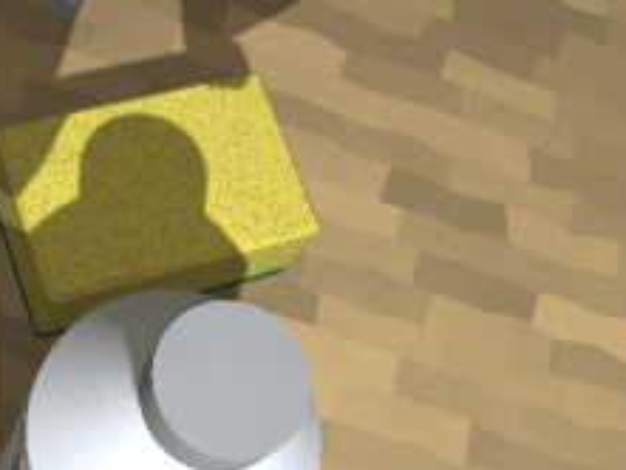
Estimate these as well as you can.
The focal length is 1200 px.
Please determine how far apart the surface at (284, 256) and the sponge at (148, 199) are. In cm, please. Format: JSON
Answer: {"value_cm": 5.1}
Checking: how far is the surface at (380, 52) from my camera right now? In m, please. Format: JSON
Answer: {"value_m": 0.444}
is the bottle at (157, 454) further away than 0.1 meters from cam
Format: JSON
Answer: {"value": true}
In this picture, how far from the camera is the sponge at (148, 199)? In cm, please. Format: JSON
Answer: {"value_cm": 34.9}
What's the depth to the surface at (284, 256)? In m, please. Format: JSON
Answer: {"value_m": 0.378}
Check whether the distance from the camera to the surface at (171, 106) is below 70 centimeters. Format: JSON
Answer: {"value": true}
